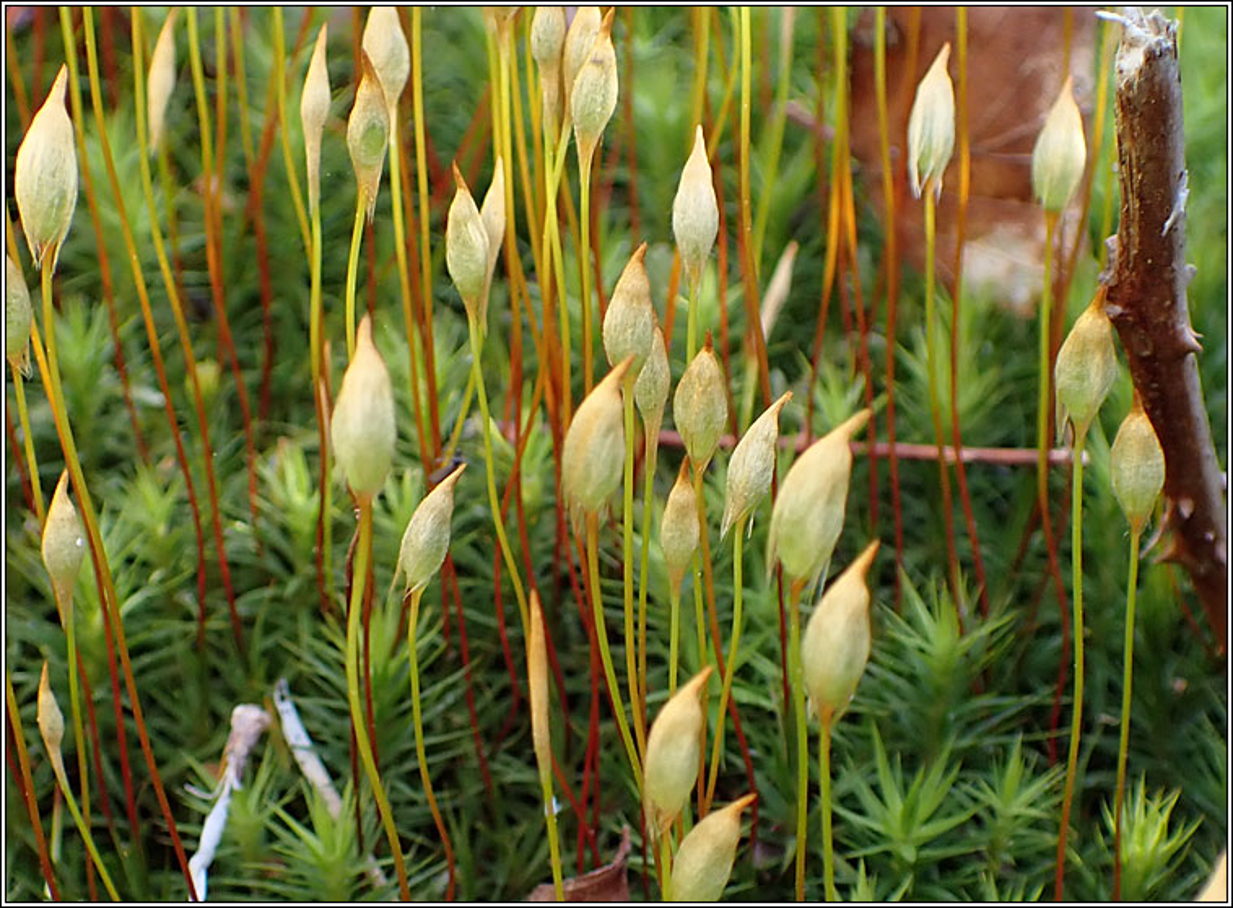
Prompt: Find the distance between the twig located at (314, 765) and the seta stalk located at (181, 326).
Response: 2.2 cm

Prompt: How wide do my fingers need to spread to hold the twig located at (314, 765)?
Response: 0.1 cm

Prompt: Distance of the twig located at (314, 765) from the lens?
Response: 9.2 cm

